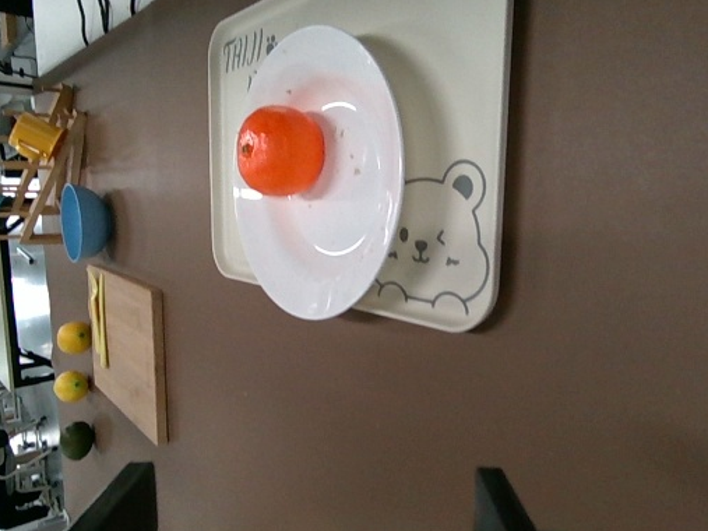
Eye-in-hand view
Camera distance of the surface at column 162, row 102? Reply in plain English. From the viewpoint of this photo, the surface at column 162, row 102 is 72 cm away.
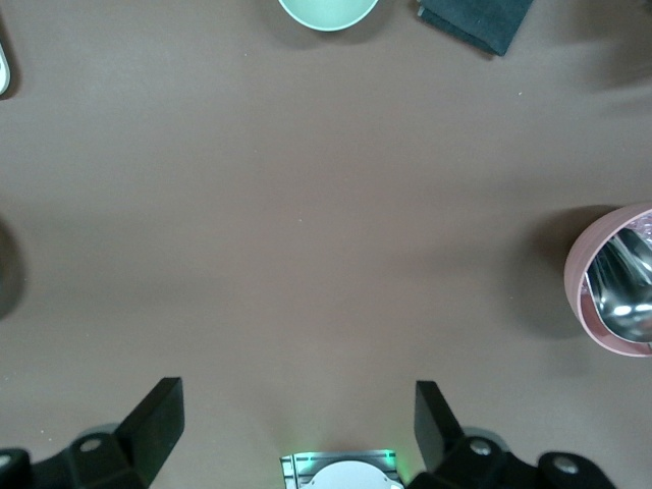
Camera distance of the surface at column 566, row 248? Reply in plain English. From the viewpoint of this photo, the surface at column 566, row 248 is 54 cm away.
